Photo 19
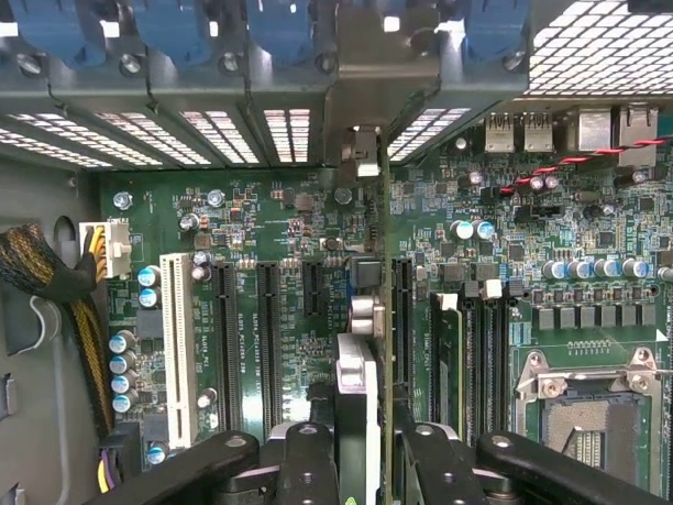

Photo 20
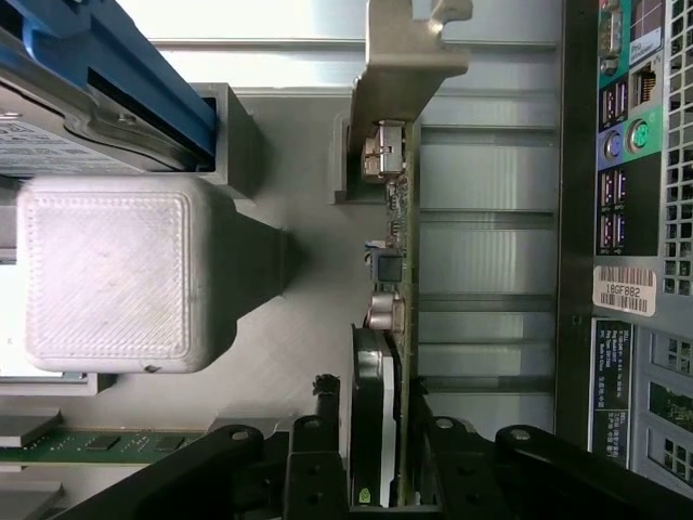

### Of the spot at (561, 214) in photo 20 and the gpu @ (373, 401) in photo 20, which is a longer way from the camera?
the spot at (561, 214) in photo 20

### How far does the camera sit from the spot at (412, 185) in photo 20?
11.6cm

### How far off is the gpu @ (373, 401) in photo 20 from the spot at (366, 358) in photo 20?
1.2cm

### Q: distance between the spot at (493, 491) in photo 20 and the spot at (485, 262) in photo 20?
13.8cm

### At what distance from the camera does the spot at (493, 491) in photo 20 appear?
7.8cm

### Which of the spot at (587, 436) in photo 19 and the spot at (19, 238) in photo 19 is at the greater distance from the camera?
the spot at (587, 436) in photo 19

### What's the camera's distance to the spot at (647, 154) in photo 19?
18.1cm

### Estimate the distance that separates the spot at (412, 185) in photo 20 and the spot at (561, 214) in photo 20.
10.4cm

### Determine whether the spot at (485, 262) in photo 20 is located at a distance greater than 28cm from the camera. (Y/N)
N

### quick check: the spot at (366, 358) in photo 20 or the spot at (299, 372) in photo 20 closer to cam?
the spot at (366, 358) in photo 20

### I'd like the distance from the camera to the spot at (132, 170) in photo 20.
15.7cm

